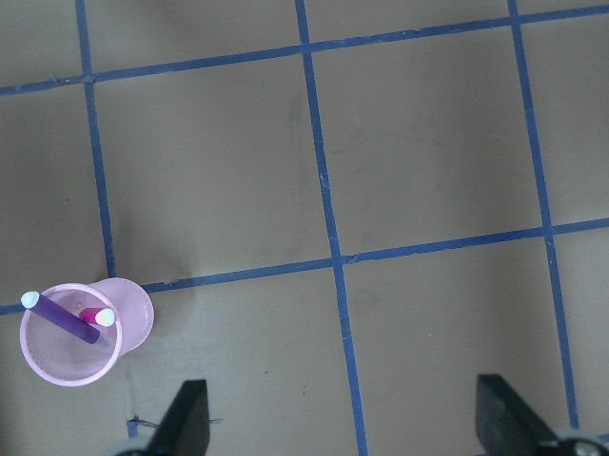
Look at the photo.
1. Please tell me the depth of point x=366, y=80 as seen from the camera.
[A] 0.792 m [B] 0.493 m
[B]
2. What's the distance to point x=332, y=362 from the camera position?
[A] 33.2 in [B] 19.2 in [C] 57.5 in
[B]
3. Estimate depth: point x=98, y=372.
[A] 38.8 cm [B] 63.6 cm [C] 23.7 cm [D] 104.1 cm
[A]
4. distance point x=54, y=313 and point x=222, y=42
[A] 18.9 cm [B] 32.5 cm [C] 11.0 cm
[B]
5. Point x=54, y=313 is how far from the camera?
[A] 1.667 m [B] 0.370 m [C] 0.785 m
[B]
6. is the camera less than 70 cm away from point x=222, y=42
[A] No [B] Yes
[B]
